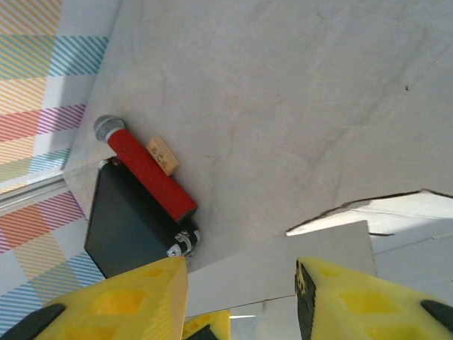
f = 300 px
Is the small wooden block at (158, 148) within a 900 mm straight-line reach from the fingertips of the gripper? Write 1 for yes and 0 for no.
1
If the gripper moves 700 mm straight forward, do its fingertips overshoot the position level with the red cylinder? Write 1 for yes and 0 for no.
1
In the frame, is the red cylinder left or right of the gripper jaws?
left
